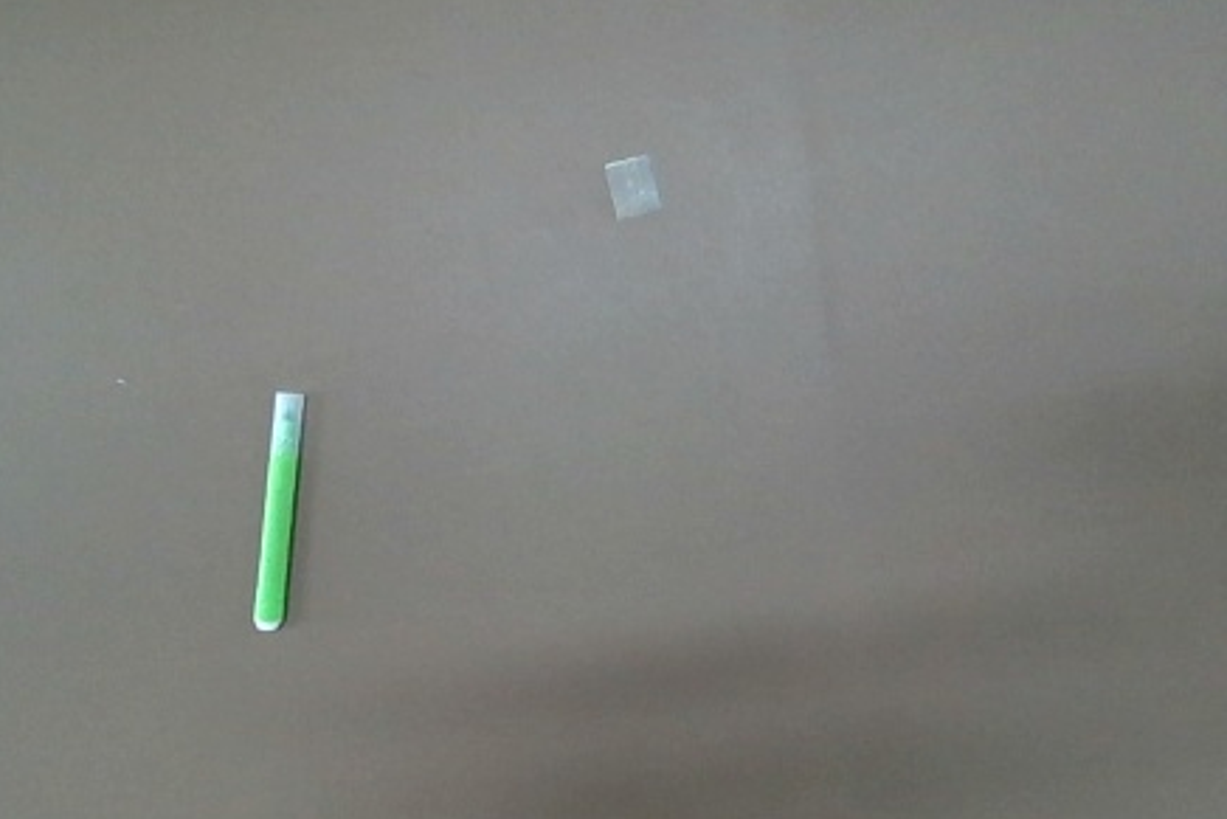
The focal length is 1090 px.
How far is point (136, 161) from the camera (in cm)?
59.7
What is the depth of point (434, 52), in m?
0.581
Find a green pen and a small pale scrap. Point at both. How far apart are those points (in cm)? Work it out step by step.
Green pen: pixel (285, 420), depth ~ 59.7 cm
Small pale scrap: pixel (631, 175), depth ~ 57.7 cm
Difference in the image plane ~ 22.9 cm
Depth difference = 59.7 - 57.7 = 2.0 cm
Straight-line distance = sqrt(difference in the image plane**2 + depth difference**2) = sqrt(22.9**2 + 2.0**2) = 23.0 cm
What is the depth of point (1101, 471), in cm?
56.9
